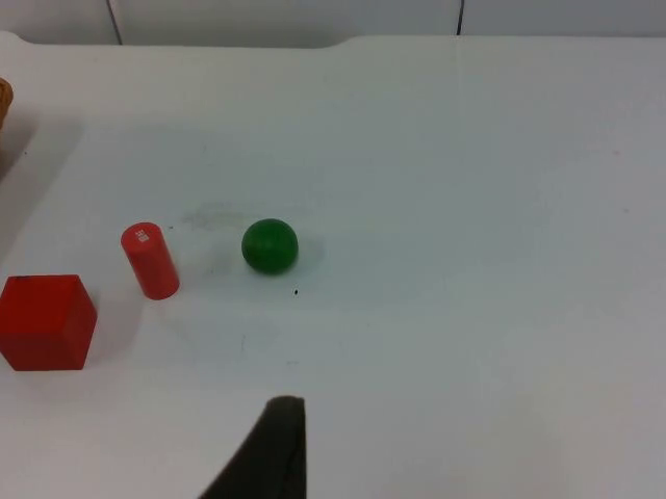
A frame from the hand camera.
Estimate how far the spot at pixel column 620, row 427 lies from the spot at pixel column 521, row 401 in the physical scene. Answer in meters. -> Looks like 0.063 meters.
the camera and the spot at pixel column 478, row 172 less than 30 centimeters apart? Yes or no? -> No.
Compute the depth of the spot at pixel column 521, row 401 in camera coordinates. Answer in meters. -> About 0.430 meters from the camera.
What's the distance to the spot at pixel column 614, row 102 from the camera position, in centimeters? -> 64.9 centimeters.
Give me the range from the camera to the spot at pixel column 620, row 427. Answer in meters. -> That's 0.417 meters.
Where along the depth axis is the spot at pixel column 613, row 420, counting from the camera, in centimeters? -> I'd estimate 42.0 centimeters.
